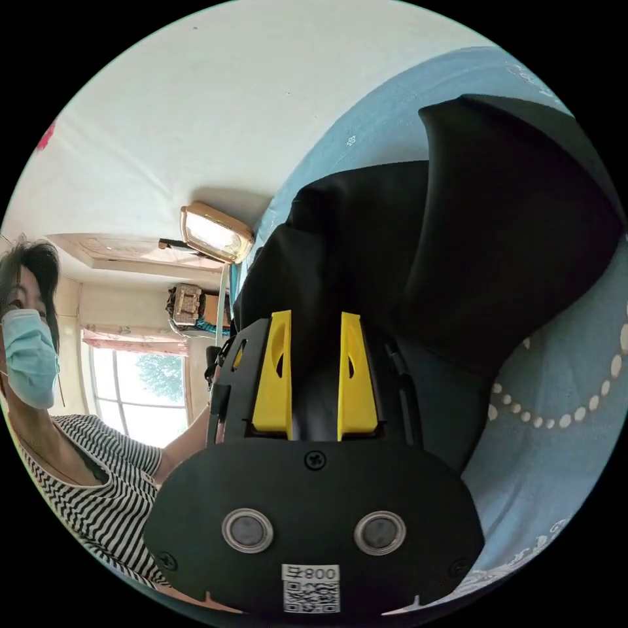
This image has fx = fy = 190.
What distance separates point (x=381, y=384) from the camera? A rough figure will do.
approximately 7 cm
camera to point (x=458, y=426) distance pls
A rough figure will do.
approximately 8 cm
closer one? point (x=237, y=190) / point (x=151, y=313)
point (x=237, y=190)
